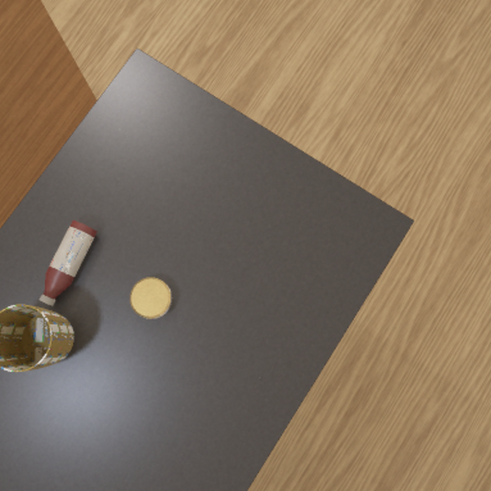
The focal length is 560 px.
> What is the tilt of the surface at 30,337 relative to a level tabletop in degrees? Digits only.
1
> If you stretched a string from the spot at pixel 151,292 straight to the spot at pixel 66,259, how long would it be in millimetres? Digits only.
189
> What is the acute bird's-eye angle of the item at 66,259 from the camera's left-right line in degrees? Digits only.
66
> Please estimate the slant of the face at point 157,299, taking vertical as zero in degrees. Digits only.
90
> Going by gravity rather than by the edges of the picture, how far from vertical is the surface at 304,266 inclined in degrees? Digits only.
90
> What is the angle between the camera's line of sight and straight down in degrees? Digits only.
10
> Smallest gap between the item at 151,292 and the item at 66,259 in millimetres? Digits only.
123
